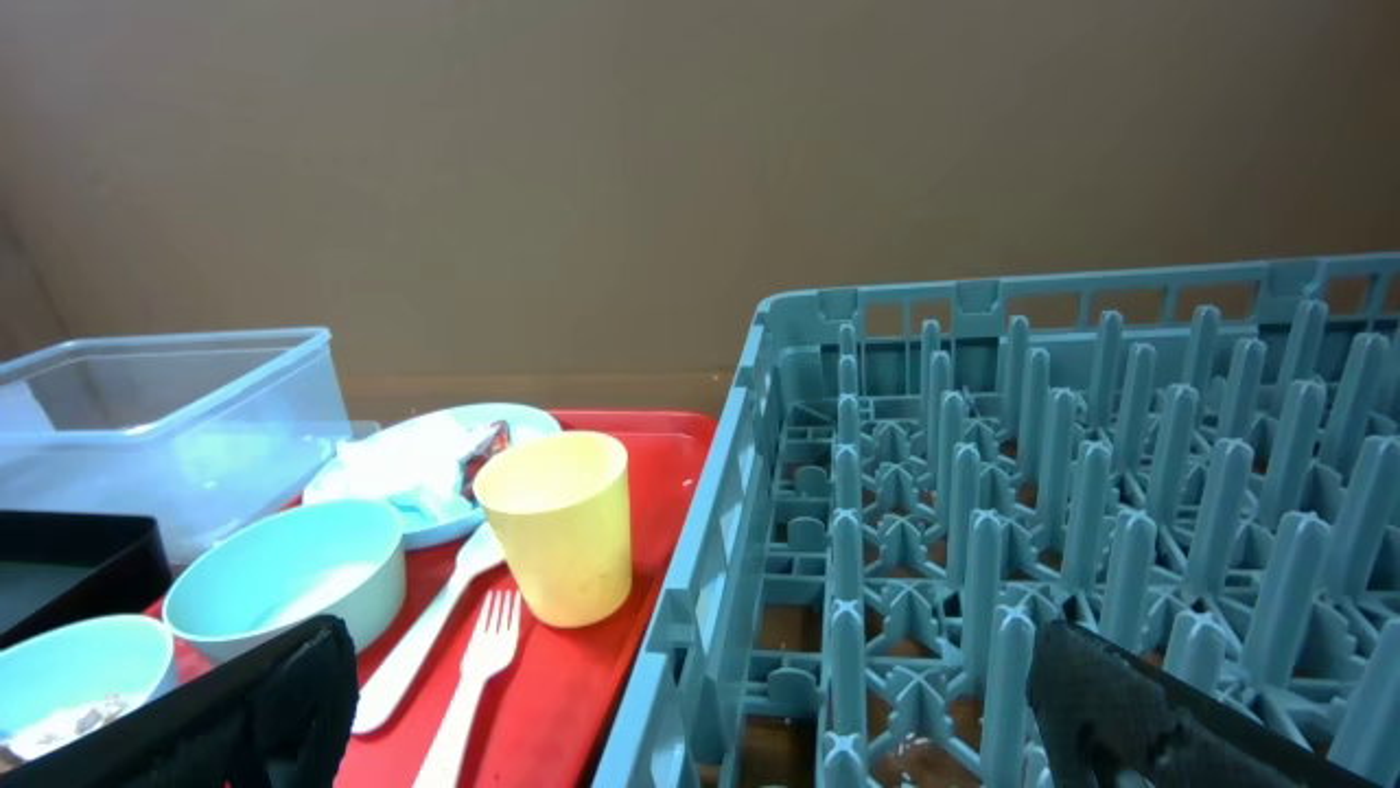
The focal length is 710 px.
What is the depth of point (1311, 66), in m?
0.455
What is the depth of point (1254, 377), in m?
0.395
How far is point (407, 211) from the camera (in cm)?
67.7
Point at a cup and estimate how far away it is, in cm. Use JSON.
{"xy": [556, 526], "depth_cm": 32.9}
